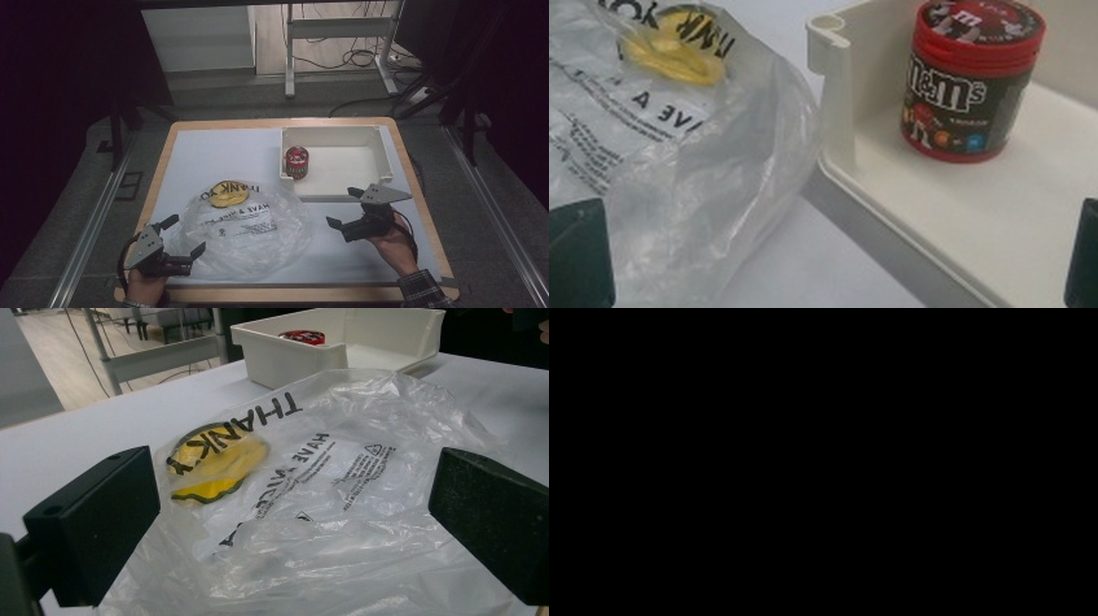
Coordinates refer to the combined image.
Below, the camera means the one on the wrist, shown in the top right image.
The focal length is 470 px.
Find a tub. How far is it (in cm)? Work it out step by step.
Position in the image: (969, 78)
Opposite edges: (909, 63), (1024, 92)
Size in the image = sqrt((1024 - 909)^2 + (92 - 63)^2) = 119 px
Real size: about 6.0 cm
Depth = focal length * real size / size in the image = 470 * 6.0 / 119 = 23.7 cm
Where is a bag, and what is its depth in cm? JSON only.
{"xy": [556, 132], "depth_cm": 28.5}
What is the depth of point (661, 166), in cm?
21.8
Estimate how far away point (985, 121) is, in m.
0.248
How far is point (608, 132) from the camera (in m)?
0.297
